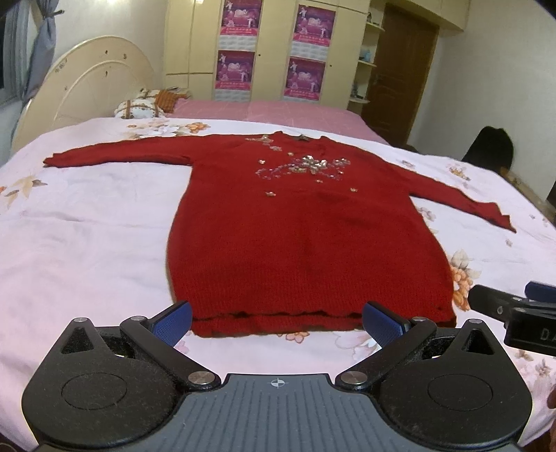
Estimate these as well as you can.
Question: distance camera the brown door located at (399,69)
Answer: 2.578 m.

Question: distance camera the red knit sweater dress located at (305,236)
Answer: 0.342 m.

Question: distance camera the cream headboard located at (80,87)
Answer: 0.968 m.

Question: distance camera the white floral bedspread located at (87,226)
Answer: 0.299 m.

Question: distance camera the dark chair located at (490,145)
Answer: 1.722 m.

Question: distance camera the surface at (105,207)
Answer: 0.338 m.

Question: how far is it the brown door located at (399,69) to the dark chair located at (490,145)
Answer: 1.651 m.

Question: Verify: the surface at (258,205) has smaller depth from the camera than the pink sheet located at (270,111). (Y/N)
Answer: Y.

